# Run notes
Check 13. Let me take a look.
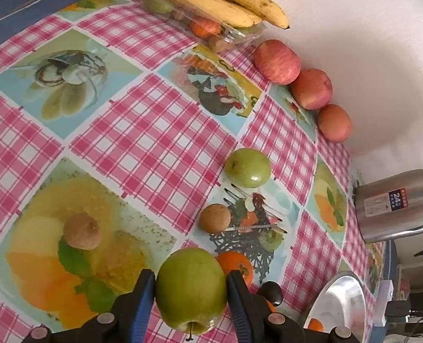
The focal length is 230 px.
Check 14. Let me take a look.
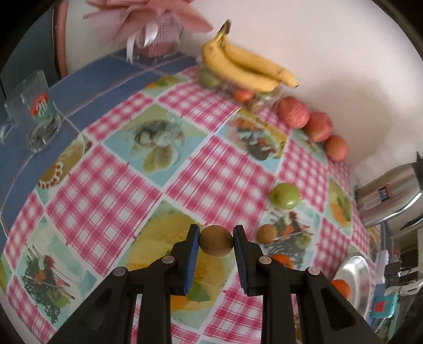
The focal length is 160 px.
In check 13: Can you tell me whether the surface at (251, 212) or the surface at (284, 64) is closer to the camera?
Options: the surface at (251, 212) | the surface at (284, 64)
the surface at (251, 212)
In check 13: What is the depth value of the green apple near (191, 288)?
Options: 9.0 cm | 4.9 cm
9.0 cm
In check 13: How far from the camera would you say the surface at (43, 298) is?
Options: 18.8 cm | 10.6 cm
10.6 cm
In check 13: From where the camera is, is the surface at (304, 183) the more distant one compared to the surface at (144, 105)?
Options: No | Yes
Yes
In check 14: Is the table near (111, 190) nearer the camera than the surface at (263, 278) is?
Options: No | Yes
No
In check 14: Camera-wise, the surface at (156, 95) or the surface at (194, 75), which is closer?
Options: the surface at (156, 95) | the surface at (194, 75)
the surface at (156, 95)
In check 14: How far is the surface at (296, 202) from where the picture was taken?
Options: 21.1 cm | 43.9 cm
21.1 cm
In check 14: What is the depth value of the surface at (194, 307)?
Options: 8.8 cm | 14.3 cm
14.3 cm
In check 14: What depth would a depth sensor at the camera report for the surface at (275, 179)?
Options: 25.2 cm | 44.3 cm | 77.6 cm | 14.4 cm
25.2 cm
